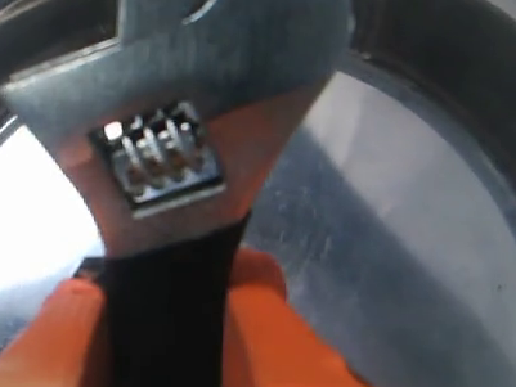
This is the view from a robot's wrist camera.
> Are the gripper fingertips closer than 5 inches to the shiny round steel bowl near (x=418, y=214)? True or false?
true
